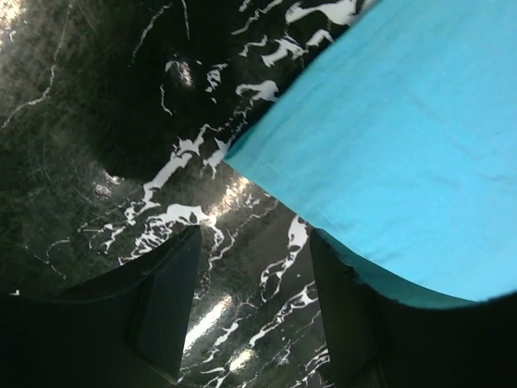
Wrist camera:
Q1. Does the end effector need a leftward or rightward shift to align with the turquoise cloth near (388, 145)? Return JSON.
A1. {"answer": "right"}

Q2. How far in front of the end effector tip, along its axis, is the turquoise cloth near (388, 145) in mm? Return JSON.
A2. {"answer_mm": 70}

